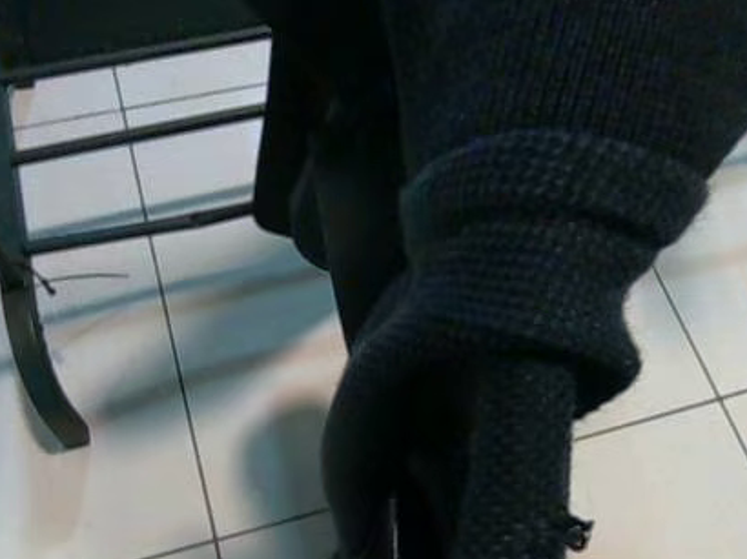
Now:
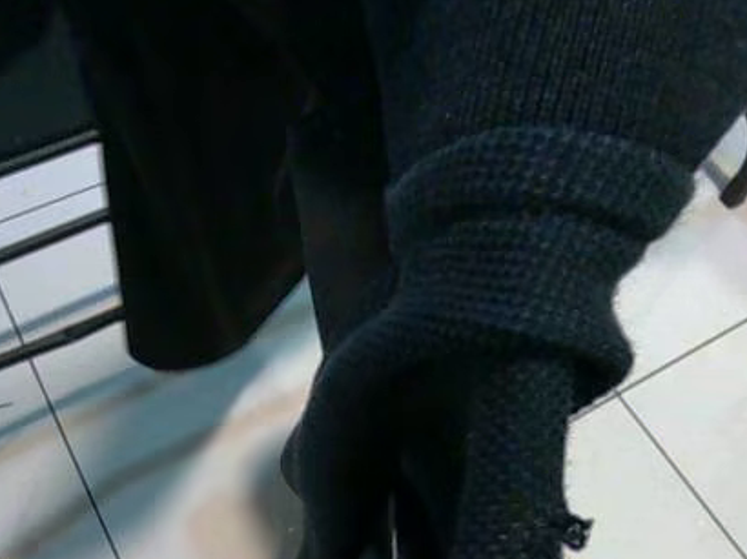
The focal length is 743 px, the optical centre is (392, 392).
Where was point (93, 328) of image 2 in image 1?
[218, 219]
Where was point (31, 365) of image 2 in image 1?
[151, 244]
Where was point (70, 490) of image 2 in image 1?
[163, 371]
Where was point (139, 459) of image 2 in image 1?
[233, 356]
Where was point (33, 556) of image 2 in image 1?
[118, 423]
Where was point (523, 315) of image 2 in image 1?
on the gripper
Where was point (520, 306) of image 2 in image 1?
on the gripper
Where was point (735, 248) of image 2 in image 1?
out of view
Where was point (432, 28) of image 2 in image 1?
on the gripper
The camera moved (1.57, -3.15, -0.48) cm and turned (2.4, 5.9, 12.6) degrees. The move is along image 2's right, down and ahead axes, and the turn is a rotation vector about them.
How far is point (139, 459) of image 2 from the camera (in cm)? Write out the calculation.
In image 1: (233, 356)
Lens distortion: small
Corrected for the turn = (233, 356) rotated by (-2.4, -5.9, -12.6) degrees = (151, 431)
Parallax in y = 431 - 459 = -28 px
Pixels from centre = 431 - 392 = 39 px
Depth = (focal length * move down - pixels from centre * move ahead) / parallax = (743 * (-3.15) - 39 * (-0.48)) / (-28) = (-2340.45 - (-18.72)) / (-28) = -2321.73 / (-28) = 82.9 cm
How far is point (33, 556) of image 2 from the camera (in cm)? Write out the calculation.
In image 1: (118, 423)
Lens distortion: small
Corrected for the turn = (118, 423) rotated by (-2.4, -5.9, -12.6) degrees = (44, 527)
Parallax in y = 527 - 556 = -29 px
Pixels from centre = 527 - 392 = 135 px
Depth = (focal length * move down - pixels from centre * move ahead) / parallax = (743 * (-3.15) - 135 * (-0.48)) / (-29) = (-2340.45 - (-64.8)) / (-29) = -2275.65 / (-29) = 78.5 cm
